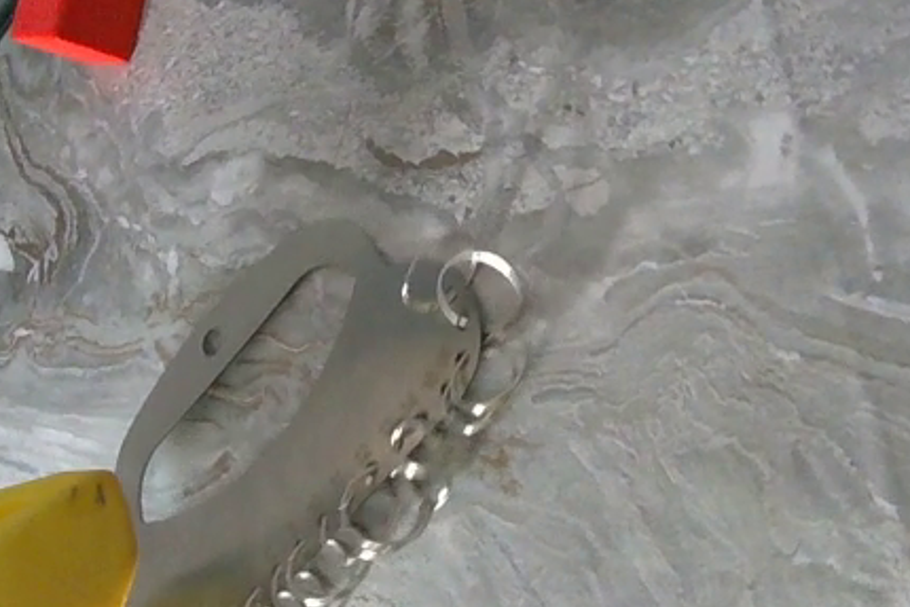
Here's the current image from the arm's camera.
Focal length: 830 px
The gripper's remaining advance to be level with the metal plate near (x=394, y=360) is 11.5 centimeters.
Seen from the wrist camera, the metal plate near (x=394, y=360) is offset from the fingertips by 3.8 centimeters left.
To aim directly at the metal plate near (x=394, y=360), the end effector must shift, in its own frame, down.
